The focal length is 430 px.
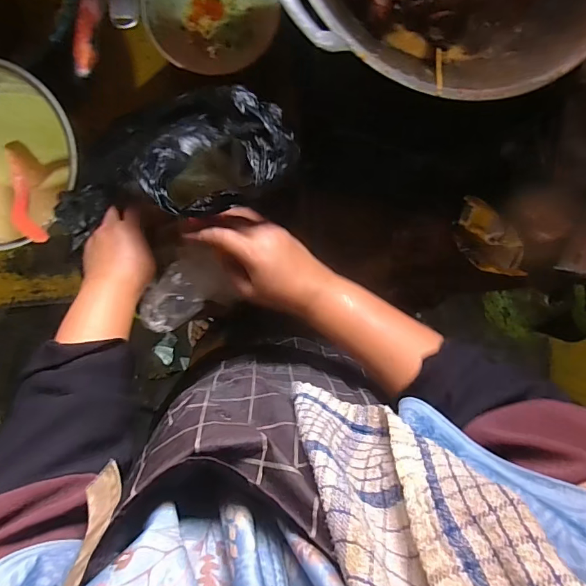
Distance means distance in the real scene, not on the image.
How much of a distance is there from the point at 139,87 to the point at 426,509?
0.596 m

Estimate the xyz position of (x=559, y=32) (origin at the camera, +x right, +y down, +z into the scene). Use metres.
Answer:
(0.279, -0.273, 0.439)

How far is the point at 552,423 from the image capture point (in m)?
0.297

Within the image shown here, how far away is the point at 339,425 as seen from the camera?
279 millimetres

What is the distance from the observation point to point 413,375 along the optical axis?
13.90 inches

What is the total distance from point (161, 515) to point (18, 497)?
15.5 centimetres

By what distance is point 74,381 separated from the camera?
36.0cm

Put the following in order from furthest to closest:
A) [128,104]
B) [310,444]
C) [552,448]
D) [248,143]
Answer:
[128,104] → [248,143] → [552,448] → [310,444]

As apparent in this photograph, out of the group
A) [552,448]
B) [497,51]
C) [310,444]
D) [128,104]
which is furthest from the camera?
[128,104]

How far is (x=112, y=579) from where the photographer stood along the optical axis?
17.6cm

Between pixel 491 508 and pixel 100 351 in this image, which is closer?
pixel 491 508

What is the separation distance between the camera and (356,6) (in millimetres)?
434

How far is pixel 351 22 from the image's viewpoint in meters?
0.434

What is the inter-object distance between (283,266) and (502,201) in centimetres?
38.5

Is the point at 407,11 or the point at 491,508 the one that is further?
the point at 407,11

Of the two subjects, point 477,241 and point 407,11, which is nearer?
point 407,11

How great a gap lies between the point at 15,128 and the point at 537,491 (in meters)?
0.658

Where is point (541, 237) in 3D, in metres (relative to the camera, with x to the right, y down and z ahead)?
(0.373, -0.084, 0.637)

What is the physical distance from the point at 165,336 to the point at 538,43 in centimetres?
108.0

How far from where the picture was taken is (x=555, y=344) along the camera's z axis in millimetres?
1221

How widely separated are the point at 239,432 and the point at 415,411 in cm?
13.3

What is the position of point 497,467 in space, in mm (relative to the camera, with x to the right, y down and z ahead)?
(122, 104, 257)

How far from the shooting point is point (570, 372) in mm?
1176
